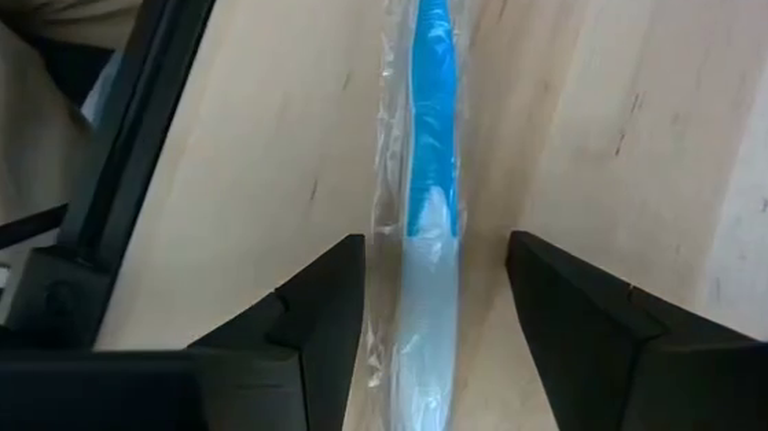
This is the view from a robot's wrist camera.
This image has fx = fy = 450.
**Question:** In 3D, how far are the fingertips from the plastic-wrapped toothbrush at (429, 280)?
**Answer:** approx 0.5 in

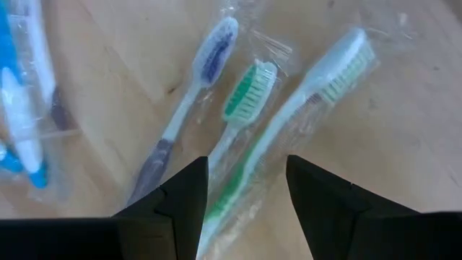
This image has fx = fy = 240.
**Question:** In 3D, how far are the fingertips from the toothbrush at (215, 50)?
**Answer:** approx 2.3 in

